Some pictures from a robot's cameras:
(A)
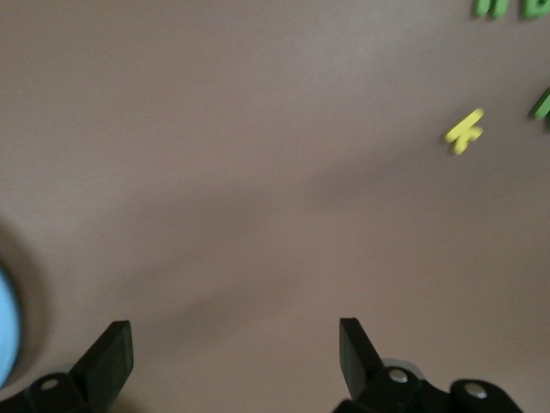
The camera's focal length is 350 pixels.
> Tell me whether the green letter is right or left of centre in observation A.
Right
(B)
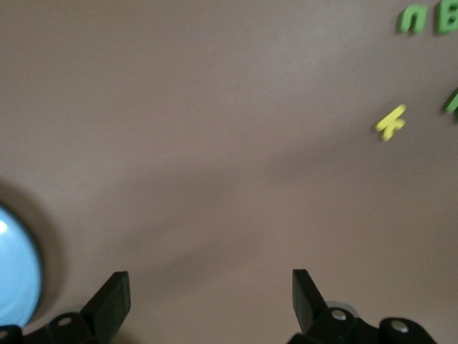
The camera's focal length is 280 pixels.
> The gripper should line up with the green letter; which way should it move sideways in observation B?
Right
